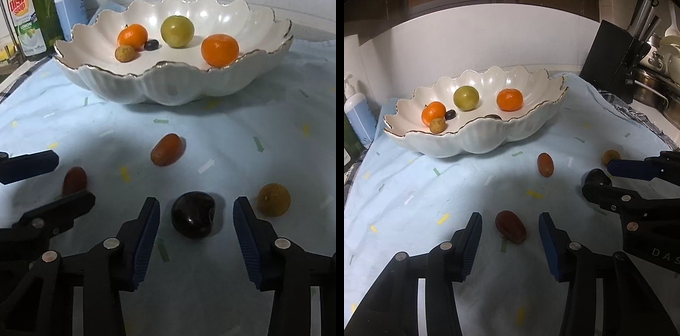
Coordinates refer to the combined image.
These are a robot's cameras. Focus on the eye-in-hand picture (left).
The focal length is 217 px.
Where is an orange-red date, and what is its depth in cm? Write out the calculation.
Location: (168, 149)
Opposite edges: (154, 164), (181, 137)
Size in pixels = √((181 − 154)² + (164 − 137)²) = 38 px
Real size ≈ 3.0 cm
Depth = focal length × real size ÷ size in pixels = 217 × 3.0 ÷ 38 = 17.1 cm
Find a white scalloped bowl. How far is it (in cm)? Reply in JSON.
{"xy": [158, 85], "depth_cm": 14.8}
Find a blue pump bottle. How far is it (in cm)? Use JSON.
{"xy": [67, 0], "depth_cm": 29.2}
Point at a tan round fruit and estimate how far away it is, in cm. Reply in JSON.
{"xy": [274, 199], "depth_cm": 12.7}
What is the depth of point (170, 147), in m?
0.165
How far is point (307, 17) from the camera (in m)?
0.303
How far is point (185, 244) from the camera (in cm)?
12.4
